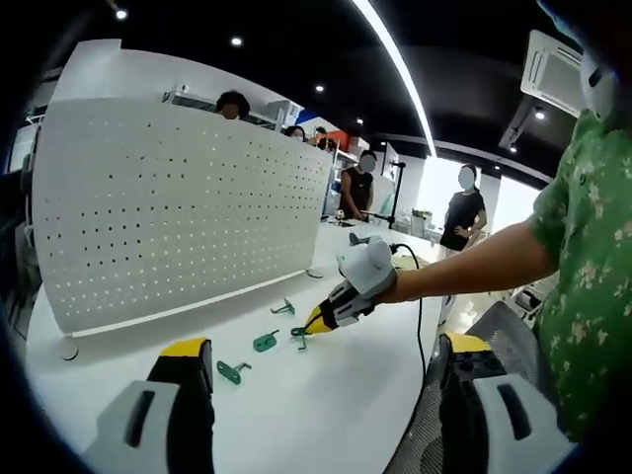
distant one of the tall white pegboard at 178,218, pixel 350,101 = pixel 350,101
pixel 346,372 range from camera = 29.0 cm
distance camera to the rounded green mounting plate at 265,342 = 31.7 cm
camera range to pixel 197,218 = 32.2 cm
pixel 247,195 camera distance = 40.0 cm
